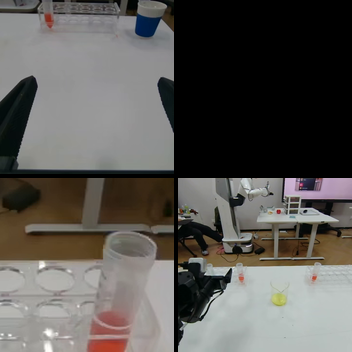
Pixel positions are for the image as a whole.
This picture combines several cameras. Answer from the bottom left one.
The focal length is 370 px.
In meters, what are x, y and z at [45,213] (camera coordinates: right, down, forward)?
(-0.217, -0.256, 1.910)

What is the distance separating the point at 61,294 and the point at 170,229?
65.00 inches

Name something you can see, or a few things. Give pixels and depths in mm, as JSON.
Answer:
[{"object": "rack", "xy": [6, 350], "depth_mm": 289}]

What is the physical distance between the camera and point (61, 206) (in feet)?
6.54

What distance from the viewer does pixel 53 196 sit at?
2.07m

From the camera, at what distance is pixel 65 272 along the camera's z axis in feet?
0.94

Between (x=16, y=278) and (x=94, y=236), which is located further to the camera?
(x=94, y=236)

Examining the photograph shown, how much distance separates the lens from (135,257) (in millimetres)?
236

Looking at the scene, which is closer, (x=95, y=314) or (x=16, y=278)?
(x=95, y=314)

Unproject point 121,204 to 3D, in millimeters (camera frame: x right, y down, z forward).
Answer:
(175, -314, 2075)

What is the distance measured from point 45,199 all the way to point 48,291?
5.961 feet

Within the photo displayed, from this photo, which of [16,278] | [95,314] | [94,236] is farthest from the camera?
[94,236]

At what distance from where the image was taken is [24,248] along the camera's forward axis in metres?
1.65

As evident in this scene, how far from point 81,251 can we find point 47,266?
55.15 inches

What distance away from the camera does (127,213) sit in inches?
78.73

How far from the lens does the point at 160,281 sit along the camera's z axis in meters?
0.40

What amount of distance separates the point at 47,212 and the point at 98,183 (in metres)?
0.38

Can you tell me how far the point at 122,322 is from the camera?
250mm
